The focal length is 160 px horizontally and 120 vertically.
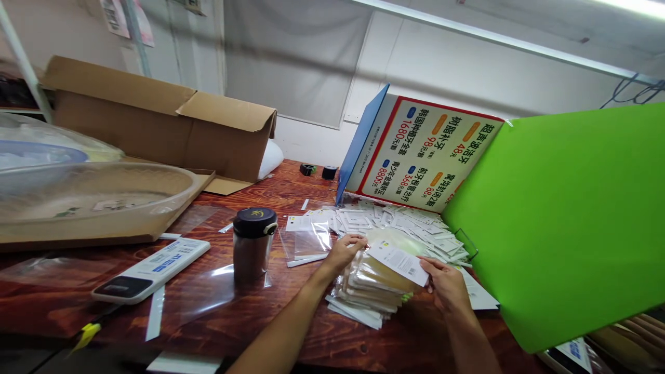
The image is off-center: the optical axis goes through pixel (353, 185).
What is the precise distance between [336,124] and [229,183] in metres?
1.54

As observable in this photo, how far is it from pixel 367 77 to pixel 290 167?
149.9cm

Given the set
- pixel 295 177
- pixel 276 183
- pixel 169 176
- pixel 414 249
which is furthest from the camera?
pixel 295 177

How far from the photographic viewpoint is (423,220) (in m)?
0.74

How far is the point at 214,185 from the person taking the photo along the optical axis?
69.8 cm

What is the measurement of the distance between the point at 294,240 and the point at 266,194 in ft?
1.12

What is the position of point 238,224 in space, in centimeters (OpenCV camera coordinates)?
(-18.5, 8.3, 26.4)

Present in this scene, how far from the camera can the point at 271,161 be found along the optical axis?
877 millimetres

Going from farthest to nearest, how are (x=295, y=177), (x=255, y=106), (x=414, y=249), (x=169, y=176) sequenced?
1. (x=295, y=177)
2. (x=255, y=106)
3. (x=169, y=176)
4. (x=414, y=249)

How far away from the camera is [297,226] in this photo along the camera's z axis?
0.54 meters

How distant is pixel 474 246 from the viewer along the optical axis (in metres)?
0.58

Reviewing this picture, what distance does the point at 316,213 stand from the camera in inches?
25.38

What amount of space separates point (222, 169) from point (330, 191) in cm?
53.6

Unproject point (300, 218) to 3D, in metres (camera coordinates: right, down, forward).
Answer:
(-0.190, 0.158, 0.590)

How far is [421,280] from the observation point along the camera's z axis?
0.32 m

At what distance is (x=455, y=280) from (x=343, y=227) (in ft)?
1.14

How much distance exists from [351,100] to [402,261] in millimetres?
2029

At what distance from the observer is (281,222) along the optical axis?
554mm

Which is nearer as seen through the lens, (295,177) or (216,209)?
(216,209)

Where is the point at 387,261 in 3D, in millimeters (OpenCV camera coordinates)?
(75, 223, 361)

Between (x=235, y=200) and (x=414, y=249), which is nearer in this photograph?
(x=414, y=249)

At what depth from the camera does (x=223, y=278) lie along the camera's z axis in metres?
0.34
